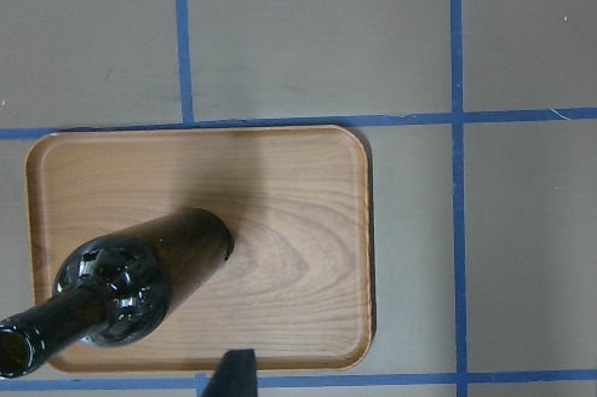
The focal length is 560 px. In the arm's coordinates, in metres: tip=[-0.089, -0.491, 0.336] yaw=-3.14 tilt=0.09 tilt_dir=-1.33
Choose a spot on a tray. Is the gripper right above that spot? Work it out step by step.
Tray: at (292, 294)
Going straight down, the gripper lands at: (405, 214)
Gap right in the image: about -0.106 m
Gap up in the image: about -0.073 m
Image right, in the arm's axes = (cos(yaw), sin(yaw)) = (cos(-3.14), sin(-3.14)) = (-1.000, -0.002)
Image up, in the arm's axes = (-sin(yaw), cos(yaw)) = (0.002, -1.000)
Move = gap right * image right + gap up * image up = -0.106 * (-1.000, -0.002) + (-0.073) * (0.002, -1.000) = (0.106, 0.073) m
Target = tip + move = (-0.089, -0.491) + (0.106, 0.073) = (0.017, -0.418) m
Distance to move = sqrt(0.106^2 + 0.073^2) = 0.129 m
Lined up (within 0.02 m)? 0.129 >= 0.02, so no
